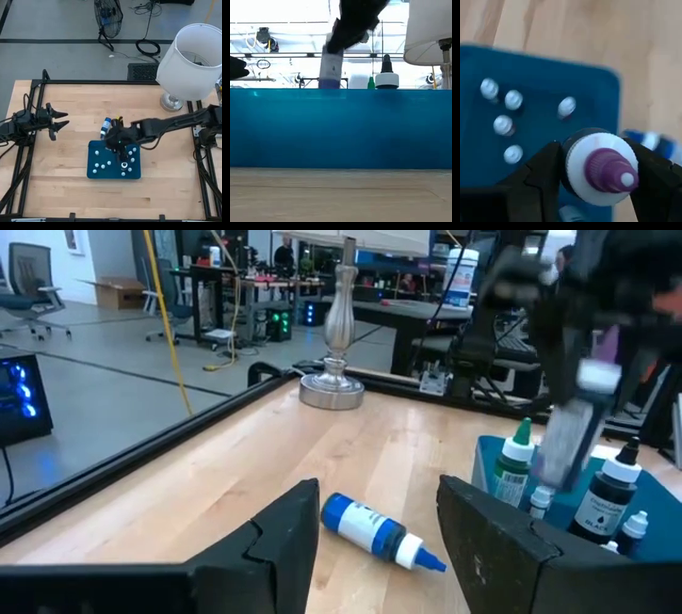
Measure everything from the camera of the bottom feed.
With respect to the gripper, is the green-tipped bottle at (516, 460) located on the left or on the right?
Right

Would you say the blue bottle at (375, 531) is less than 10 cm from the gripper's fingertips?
No

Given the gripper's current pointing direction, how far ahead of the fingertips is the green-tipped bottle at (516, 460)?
200 mm

